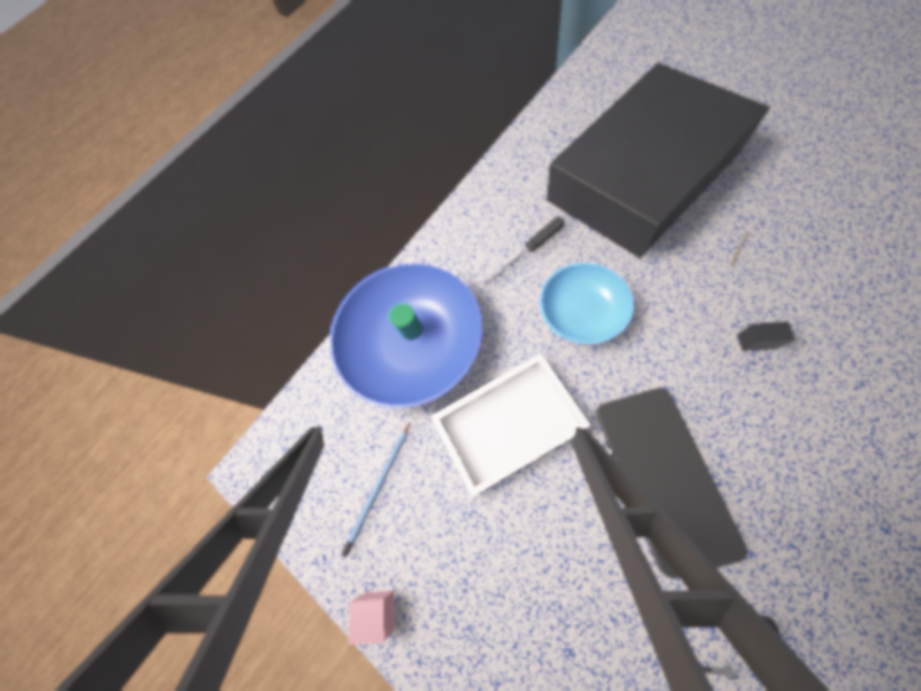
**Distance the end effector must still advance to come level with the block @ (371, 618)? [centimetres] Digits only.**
9.2

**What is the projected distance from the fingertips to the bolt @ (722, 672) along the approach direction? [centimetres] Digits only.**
5.2

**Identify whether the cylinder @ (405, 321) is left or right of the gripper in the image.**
left

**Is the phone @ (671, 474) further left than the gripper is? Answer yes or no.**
no

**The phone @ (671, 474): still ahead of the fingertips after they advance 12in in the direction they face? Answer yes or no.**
no

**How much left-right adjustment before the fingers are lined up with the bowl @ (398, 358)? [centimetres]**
left 6.4

